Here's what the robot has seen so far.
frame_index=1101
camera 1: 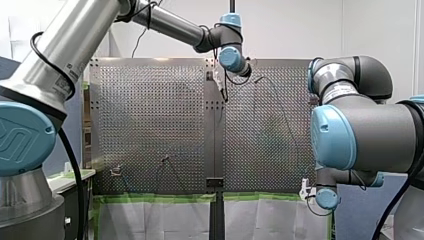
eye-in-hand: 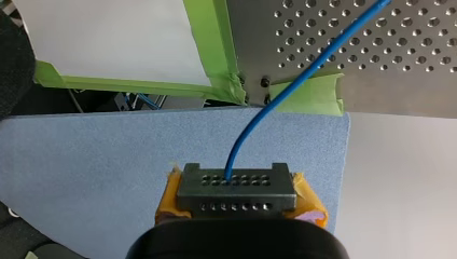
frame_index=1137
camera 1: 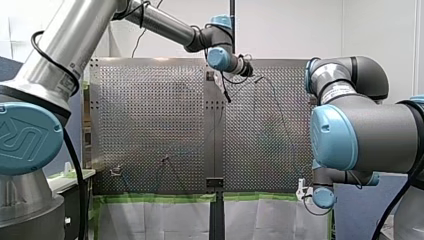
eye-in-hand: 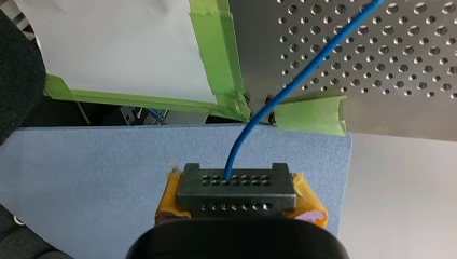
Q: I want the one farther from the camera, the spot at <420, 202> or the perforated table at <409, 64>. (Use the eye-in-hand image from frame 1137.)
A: The spot at <420, 202>.
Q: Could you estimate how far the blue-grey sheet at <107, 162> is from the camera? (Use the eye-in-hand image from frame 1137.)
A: About 0.501 m.
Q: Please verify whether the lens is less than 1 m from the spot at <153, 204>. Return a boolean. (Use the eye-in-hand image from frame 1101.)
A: True
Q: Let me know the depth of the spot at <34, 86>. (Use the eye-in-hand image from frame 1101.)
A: About 0.712 m.
